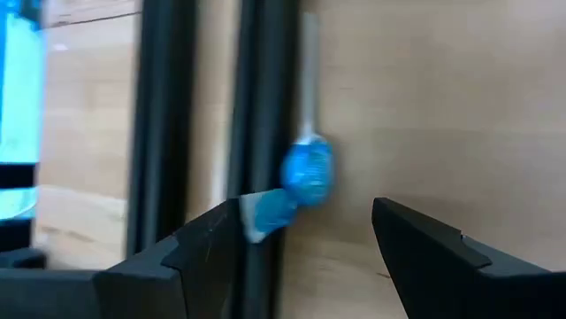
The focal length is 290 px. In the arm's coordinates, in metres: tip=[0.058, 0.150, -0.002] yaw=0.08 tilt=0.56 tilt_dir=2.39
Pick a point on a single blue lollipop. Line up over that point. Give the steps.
Single blue lollipop: pixel (309, 168)
Going straight down, the gripper lands at: (311, 211)
Offset right in the image ≈ 0.001 m
Offset up in the image ≈ 0.017 m
Image right, in the arm's axes = (cos(yaw), sin(yaw)) = (cos(0.08), sin(0.08)) = (0.997, 0.080)
Image up, in the arm's axes = (-sin(yaw), cos(yaw)) = (-0.080, 0.997)
Move = offset right × image right + offset up × image up = 0.001 × (0.997, 0.080) + 0.017 × (-0.080, 0.997) = (0.000, 0.017) m
Goal = tip + move = (0.058, 0.150) + (0.000, 0.017) = (0.058, 0.167) m
Distance to move = √(0.000² + 0.017²) = 0.017 m
Already lined up (within 0.02 m)? 0.017 < 0.02, so yes
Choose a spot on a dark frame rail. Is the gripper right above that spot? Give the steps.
Dark frame rail: pixel (261, 106)
Going straight down, the gripper lands at: (311, 211)
Offset right in the image ≈ -0.018 m
Offset up in the image ≈ 0.041 m
Image right, in the arm's axes = (cos(yaw), sin(yaw)) = (cos(0.08), sin(0.08)) = (0.997, 0.080)
Image up, in the arm's axes = (-sin(yaw), cos(yaw)) = (-0.080, 0.997)
Move = offset right × image right + offset up × image up = -0.018 × (0.997, 0.080) + 0.041 × (-0.080, 0.997) = (-0.021, 0.039) m
Goal = tip + move = (0.058, 0.150) + (-0.021, 0.039) = (0.037, 0.189) m
Distance to move = √((-0.021)² + 0.039²) = 0.044 m
Lined up (within 0.02 m)? 0.044 ≥ 0.02, so no
